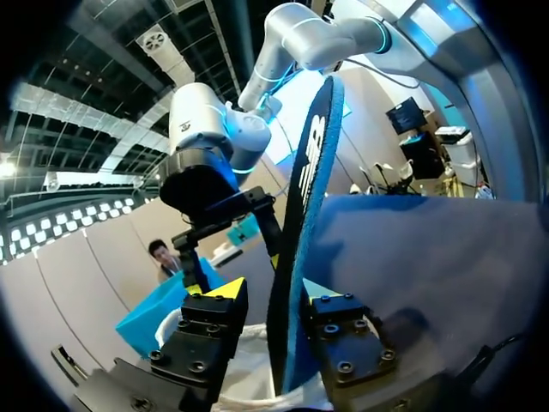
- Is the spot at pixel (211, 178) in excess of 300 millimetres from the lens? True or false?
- false
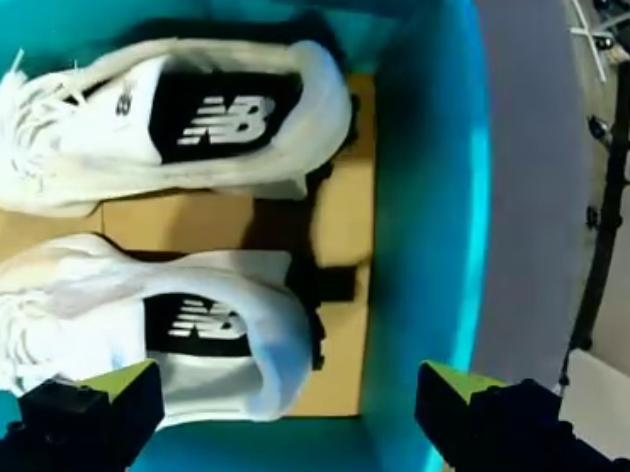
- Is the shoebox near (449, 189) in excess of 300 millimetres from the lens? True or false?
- false
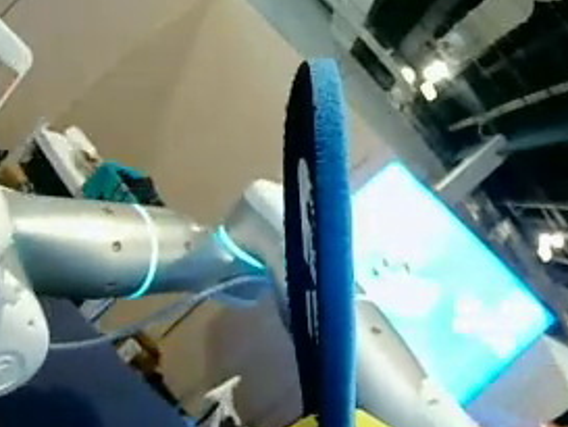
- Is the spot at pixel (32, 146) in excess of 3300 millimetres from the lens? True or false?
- false
